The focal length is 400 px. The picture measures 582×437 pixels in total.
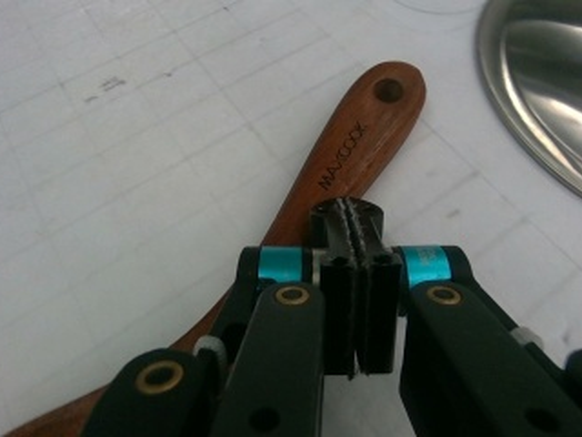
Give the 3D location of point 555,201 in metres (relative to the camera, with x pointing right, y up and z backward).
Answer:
(0.080, 0.005, -0.116)

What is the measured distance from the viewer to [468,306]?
62 mm

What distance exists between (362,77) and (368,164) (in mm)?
28

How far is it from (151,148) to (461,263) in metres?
0.103

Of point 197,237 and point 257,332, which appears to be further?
point 197,237

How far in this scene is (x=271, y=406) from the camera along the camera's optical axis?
0.146ft

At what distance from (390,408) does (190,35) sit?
149mm

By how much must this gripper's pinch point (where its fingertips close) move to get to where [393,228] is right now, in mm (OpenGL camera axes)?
(18, 3, -3)

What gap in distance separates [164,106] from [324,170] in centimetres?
7.3

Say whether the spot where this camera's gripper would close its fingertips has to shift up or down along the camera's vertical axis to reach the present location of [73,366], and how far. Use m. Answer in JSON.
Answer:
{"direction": "down", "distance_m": 0.032}

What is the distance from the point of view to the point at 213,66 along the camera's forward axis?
149mm

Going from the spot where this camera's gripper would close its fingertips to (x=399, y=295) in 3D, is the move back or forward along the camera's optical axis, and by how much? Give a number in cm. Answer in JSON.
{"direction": "back", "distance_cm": 4.0}

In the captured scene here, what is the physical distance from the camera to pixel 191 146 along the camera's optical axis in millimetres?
132

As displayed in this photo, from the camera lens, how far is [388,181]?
12.2 cm

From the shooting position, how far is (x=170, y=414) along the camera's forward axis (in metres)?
0.047

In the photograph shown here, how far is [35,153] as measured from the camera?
0.134 metres

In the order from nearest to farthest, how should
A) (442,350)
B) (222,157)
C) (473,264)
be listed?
(442,350)
(473,264)
(222,157)

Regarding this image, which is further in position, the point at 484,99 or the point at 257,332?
the point at 484,99

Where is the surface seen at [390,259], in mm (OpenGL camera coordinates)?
(18, -7, -71)

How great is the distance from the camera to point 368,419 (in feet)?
0.305

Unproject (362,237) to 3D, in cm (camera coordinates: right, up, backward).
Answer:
(1.4, -0.4, -7.9)

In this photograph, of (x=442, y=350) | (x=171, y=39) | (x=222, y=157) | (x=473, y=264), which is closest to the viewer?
(x=442, y=350)

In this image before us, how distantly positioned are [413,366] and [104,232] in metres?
0.096

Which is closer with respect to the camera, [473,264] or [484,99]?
[473,264]

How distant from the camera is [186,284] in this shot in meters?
0.111

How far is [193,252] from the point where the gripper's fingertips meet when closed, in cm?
4.0

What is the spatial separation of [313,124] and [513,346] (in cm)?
9.7
